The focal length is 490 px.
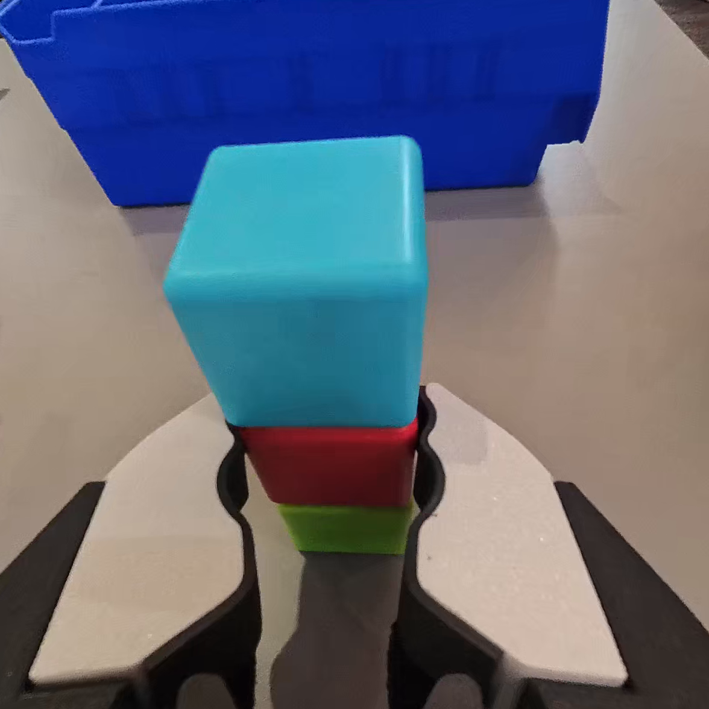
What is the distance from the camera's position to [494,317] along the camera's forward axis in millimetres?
243

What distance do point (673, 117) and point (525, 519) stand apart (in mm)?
371

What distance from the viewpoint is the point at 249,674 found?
0.463 feet

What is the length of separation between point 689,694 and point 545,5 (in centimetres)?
26.6

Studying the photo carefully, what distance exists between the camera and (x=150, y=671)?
5.5 centimetres

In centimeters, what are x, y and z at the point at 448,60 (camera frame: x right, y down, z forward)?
(4.4, -13.6, 25.8)

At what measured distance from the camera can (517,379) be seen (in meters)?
0.216

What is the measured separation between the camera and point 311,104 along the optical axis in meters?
0.275

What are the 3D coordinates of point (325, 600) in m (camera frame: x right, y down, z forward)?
(-0.010, 0.086, 0.157)

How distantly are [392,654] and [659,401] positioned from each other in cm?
14.8

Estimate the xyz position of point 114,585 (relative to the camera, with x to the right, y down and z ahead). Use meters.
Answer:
(-0.035, 0.034, 0.066)

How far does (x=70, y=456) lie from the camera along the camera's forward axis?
20.2 centimetres

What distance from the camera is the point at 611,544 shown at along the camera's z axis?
0.250ft

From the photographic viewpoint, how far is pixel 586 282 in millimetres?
255

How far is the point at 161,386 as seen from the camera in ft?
0.742
